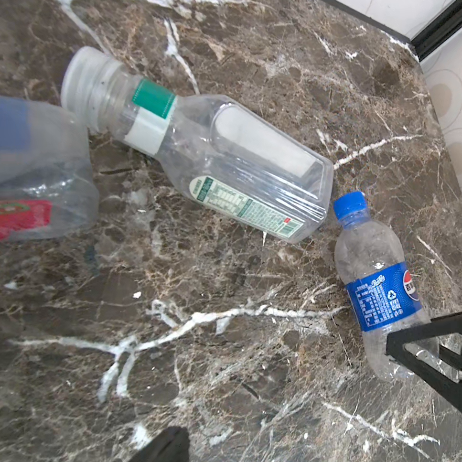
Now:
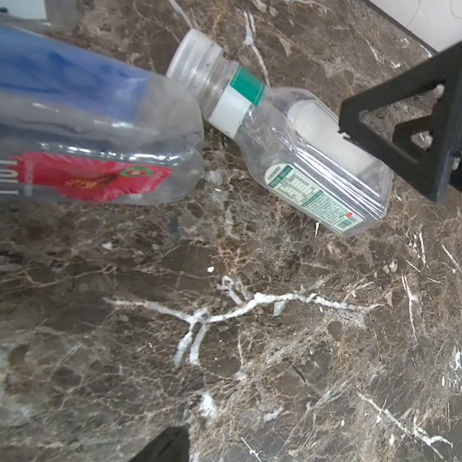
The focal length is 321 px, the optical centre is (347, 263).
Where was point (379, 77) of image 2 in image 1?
[331, 68]
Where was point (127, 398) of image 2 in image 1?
[43, 441]
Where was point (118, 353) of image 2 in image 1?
[30, 395]
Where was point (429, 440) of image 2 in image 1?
[411, 440]
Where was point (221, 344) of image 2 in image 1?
[154, 372]
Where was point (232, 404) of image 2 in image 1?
hidden
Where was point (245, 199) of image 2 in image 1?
[175, 216]
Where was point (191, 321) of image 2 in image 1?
[116, 351]
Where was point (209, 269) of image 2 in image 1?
[136, 295]
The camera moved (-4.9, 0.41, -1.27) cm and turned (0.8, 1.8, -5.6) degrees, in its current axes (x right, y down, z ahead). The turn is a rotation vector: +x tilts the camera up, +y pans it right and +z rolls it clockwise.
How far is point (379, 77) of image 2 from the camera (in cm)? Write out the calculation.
In image 1: (331, 68)
Lens distortion: small, but non-square pixels can throw off triangulation
Depth ≈ 40.0 cm
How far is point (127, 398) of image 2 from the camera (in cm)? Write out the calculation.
In image 1: (43, 441)
Lens distortion: small, but non-square pixels can throw off triangulation
Depth ≈ 16.3 cm
